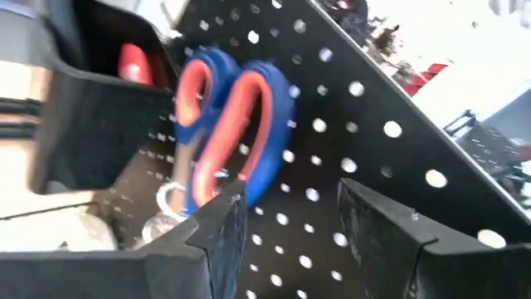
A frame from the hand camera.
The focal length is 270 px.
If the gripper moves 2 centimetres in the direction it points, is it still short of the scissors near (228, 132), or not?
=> yes
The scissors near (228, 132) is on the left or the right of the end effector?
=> left
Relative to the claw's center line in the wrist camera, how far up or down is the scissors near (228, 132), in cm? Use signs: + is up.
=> +1.1
